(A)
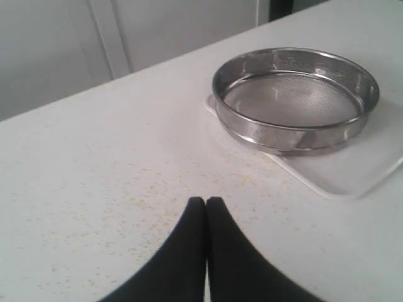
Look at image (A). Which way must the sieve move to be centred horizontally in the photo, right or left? Left
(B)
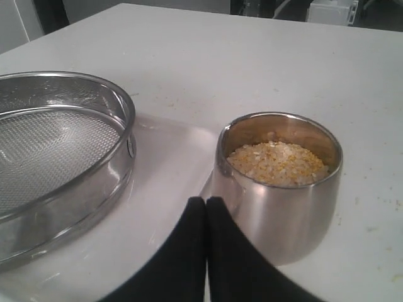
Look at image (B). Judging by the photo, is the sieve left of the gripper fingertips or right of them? Left
